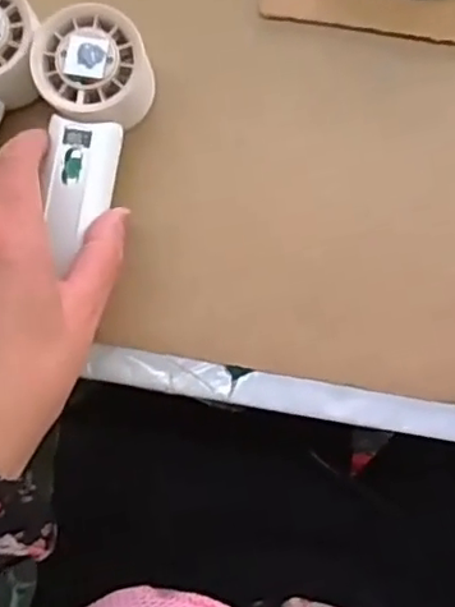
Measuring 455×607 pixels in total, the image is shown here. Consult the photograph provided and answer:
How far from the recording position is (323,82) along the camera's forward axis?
1.314ft

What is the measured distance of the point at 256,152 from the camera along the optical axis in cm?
40.2

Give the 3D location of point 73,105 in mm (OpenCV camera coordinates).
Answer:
(-78, -101, 358)

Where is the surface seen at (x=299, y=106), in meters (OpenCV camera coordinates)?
(0.041, -0.113, 0.399)

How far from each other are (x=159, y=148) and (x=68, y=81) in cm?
6.5

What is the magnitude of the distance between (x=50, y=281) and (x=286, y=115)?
0.561ft

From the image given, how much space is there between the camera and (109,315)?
0.395 meters

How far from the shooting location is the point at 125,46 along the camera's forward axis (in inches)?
14.18

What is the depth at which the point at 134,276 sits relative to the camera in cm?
39.7

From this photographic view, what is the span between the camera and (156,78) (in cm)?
40.3

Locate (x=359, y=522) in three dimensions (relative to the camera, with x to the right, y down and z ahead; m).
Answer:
(0.085, 0.138, 0.477)

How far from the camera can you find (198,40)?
1.328 feet

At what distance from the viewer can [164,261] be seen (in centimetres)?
39.9

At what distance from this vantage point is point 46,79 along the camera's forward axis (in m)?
0.359
